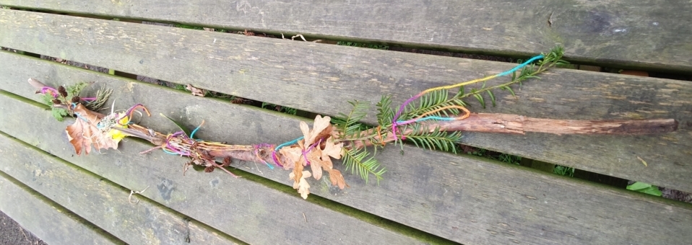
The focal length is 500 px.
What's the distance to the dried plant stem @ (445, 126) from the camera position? Looks like 622 mm.
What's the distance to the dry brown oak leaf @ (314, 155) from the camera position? Looks like 678 mm.
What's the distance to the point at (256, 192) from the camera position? Looks like 814 mm.
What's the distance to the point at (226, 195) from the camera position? Looks like 844 mm.
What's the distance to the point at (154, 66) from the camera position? Looks like 903 mm.
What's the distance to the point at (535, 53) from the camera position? Looks like 608 mm.
